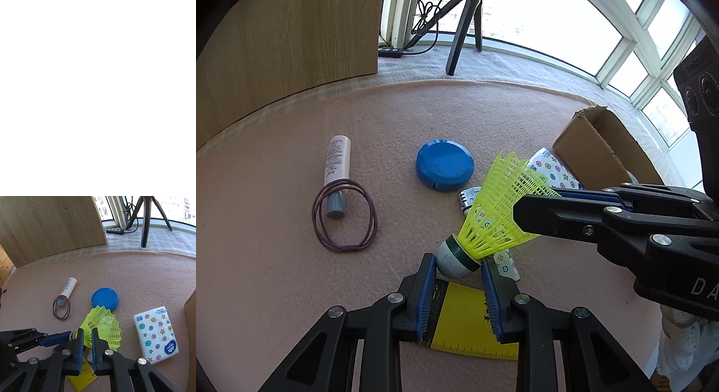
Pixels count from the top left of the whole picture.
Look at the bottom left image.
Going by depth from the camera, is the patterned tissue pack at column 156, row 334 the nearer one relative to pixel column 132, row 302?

Yes

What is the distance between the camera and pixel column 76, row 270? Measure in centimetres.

~28.0 cm

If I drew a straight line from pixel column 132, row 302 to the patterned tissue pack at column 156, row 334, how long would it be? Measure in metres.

~0.077 m

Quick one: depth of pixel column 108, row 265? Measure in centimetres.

~25.5 cm

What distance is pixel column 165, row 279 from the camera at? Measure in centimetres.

~19.0 cm

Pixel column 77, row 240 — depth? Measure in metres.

~0.323 m

